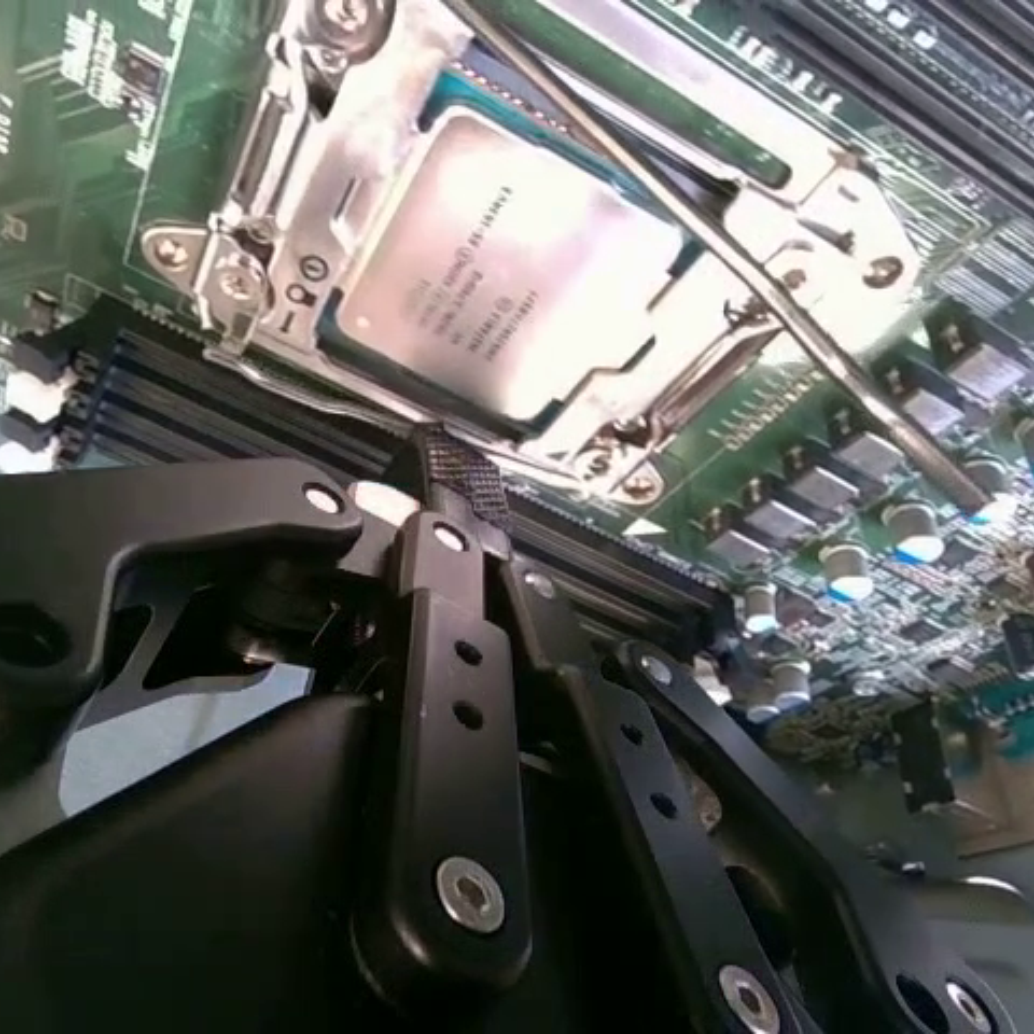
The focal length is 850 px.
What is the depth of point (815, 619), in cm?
18.3
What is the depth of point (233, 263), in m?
0.134
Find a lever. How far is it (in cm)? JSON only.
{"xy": [802, 326], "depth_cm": 12.1}
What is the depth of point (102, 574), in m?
0.079
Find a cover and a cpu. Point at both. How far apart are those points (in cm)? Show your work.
Cover: at (371, 128), depth: about 11.2 cm
Cpu: at (490, 272), depth: about 12.5 cm
Gap in the image plane: about 2.3 cm
Depth gap = 12.5 - 11.2 = 1.3 cm
Distance = sqrt(gap in the image plane^2 + depth gap^2) = sqrt(2.3^2 + 1.3^2) = 2.6 cm
